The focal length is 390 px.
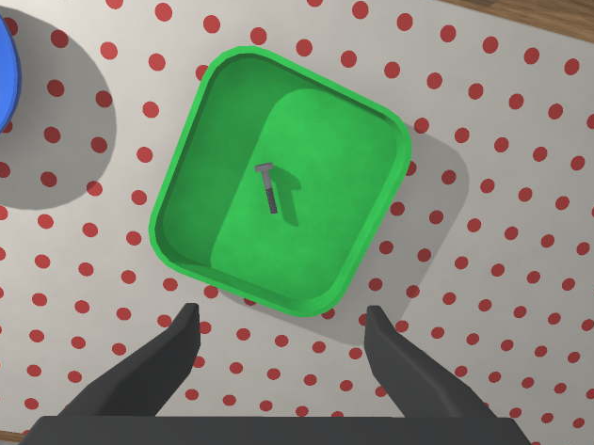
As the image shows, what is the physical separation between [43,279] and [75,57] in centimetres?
23.8

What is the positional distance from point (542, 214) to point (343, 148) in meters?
0.244

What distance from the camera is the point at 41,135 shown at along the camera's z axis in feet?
1.304

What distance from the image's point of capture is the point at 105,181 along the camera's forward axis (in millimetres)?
412

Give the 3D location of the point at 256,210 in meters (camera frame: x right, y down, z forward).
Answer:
(-0.044, -0.013, 0.425)

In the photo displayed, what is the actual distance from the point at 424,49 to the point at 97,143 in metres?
0.345

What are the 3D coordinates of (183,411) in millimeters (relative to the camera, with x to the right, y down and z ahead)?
(-140, 233, 485)

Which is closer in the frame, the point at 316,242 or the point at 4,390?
the point at 316,242

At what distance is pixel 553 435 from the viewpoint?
0.525 m

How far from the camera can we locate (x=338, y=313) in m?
0.464

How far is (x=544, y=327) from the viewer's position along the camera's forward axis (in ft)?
1.586

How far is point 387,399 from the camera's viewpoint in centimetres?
49.7

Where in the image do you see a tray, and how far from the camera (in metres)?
[311, 177], 0.419 metres

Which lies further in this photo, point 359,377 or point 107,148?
point 359,377

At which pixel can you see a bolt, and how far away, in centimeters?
(267, 184), 40.5 centimeters

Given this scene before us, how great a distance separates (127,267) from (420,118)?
0.356 m

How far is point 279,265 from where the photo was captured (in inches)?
17.40

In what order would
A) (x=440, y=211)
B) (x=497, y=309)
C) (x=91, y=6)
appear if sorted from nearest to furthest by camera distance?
(x=91, y=6), (x=440, y=211), (x=497, y=309)

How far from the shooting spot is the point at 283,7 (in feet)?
1.247
